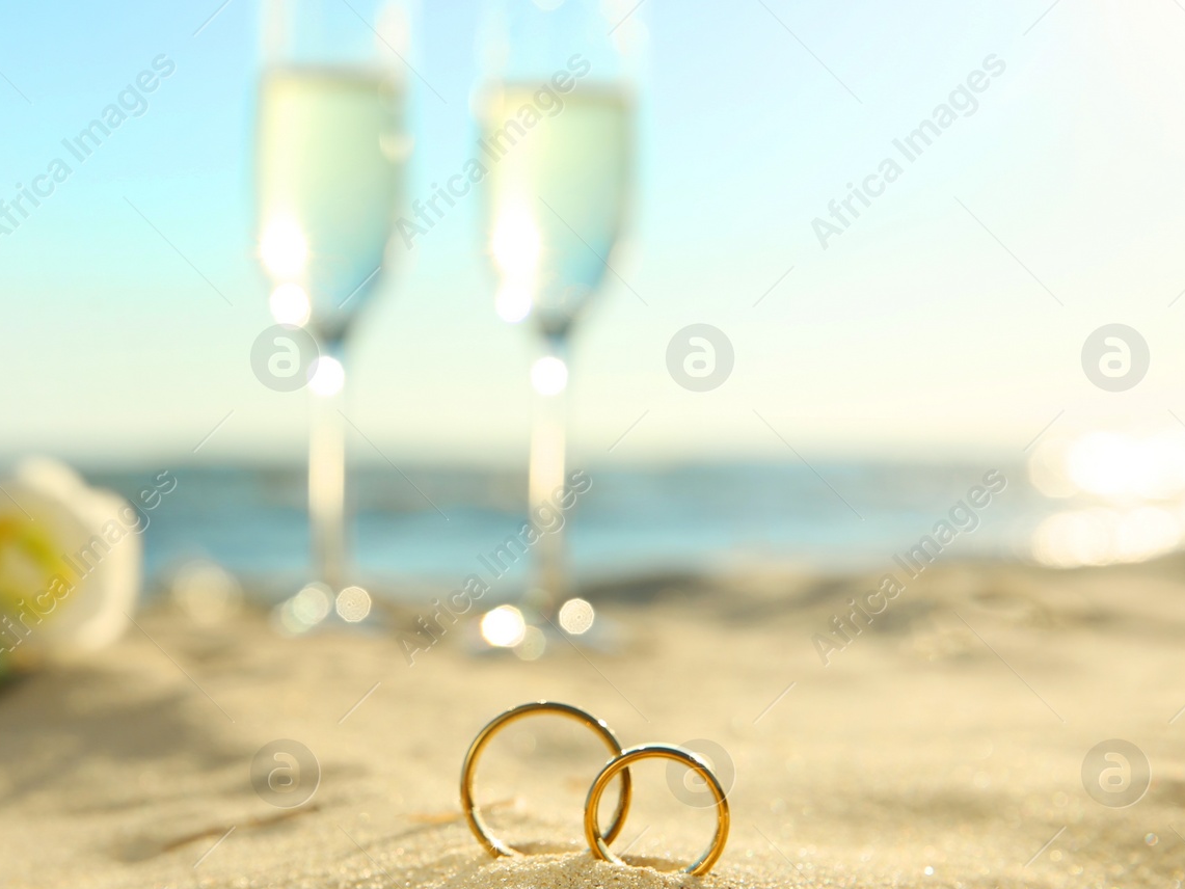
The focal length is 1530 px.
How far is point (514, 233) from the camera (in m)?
0.486
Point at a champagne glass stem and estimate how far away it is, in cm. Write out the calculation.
Location: (548, 477)
Endpoints: (548, 617), (556, 338)
Apparent size = sqrt((556 - 548)**2 + (617 - 338)**2) = 279 px
Actual size ~ 9.2 cm
Depth = focal length * actual size / apparent size = 1530 * 9.2 / 279 = 50.5 cm
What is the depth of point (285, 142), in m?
0.481
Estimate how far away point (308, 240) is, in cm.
48.2
